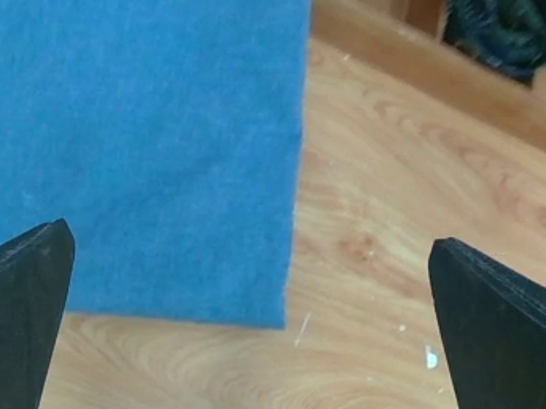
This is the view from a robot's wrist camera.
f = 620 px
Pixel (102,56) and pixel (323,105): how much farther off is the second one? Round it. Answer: ~8 cm
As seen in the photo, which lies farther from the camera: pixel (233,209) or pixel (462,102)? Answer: pixel (462,102)
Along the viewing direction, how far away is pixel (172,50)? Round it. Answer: ~35 cm
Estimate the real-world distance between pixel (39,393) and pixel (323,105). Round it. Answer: ~31 cm
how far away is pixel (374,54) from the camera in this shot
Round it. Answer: ~42 cm
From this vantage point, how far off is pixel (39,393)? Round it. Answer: ~13 cm
